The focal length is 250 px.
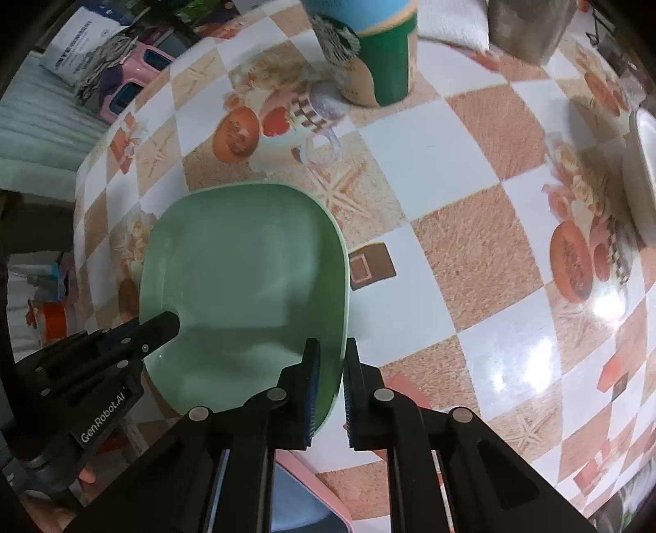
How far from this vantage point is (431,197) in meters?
0.121

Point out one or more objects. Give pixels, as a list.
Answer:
- white bowl (643, 164)

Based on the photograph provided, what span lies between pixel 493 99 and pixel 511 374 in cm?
17.3

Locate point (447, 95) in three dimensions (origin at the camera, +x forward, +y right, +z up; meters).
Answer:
(0.115, 0.074, 0.116)

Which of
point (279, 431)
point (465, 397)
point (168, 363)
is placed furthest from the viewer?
point (168, 363)

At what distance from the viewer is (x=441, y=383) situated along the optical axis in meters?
0.121

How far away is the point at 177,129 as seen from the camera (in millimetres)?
162

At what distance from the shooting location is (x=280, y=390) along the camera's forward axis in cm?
8.0

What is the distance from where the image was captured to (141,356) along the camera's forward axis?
110 mm

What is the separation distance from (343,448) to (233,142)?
0.216 m

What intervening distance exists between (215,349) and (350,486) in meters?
0.134

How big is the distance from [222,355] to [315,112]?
0.540 feet

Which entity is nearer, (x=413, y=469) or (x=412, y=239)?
(x=413, y=469)

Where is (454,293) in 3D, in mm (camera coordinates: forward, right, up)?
(120, 64, -7)

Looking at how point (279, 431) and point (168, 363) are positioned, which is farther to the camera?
point (168, 363)

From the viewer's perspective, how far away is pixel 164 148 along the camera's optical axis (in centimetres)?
16.5

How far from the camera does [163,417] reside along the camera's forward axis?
0.169m

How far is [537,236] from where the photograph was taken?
106mm
